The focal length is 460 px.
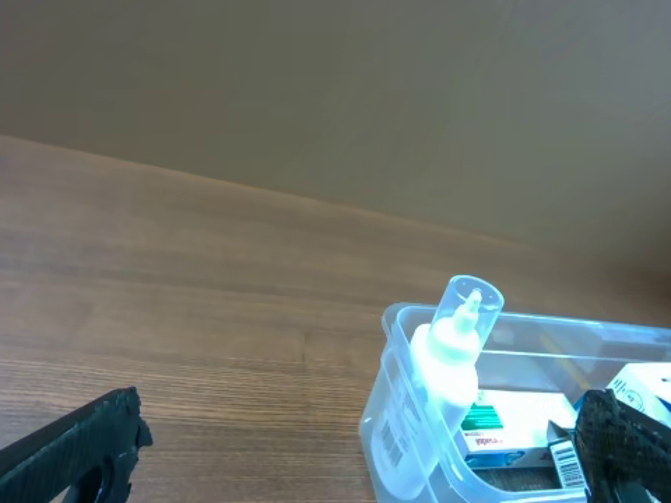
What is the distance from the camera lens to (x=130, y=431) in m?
0.094

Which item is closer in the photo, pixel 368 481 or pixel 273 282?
pixel 368 481

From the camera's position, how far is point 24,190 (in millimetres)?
457

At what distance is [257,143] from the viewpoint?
1.915 feet

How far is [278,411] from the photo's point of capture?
31.0 cm

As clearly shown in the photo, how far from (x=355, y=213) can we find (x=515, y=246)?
261 mm

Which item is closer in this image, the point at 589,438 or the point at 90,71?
the point at 589,438

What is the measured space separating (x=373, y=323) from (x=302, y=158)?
27.0cm

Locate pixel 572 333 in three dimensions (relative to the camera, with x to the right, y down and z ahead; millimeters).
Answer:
(177, 61, 328)

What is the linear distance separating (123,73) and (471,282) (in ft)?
1.563

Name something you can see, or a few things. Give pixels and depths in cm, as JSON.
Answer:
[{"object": "spray bottle", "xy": [452, 355], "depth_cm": 23.1}]

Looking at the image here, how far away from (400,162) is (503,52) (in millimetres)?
187

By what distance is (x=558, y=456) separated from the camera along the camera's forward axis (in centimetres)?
29.6

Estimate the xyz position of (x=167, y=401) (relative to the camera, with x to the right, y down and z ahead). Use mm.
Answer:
(-107, 96, 294)

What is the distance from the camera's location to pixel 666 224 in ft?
2.387

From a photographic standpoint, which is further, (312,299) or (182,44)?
(182,44)

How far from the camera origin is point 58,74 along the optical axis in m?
0.518

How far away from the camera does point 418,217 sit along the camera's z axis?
670 mm
